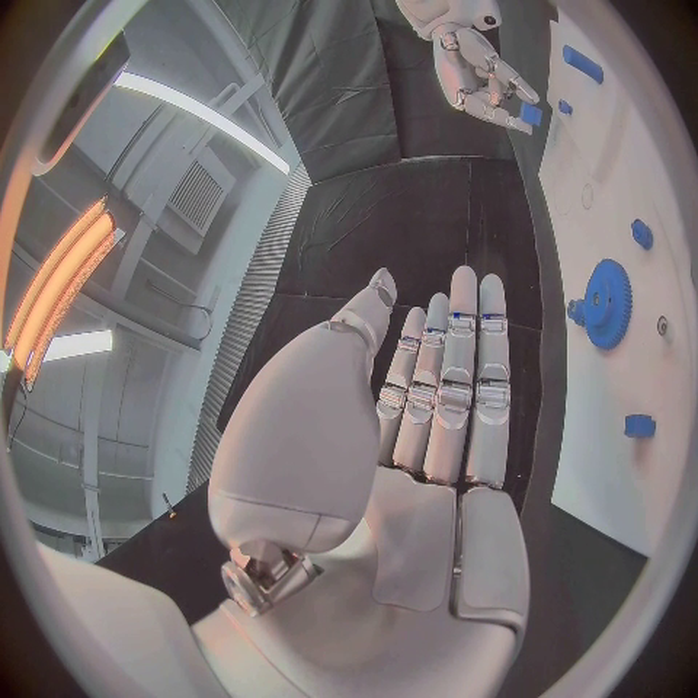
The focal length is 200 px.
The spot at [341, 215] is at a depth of one hundred two centimetres.
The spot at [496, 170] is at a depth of sixty-nine centimetres.
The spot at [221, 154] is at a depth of one hundred forty-one centimetres.
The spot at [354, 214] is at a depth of ninety-eight centimetres.
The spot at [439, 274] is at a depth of sixty-nine centimetres.
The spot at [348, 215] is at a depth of one hundred centimetres.
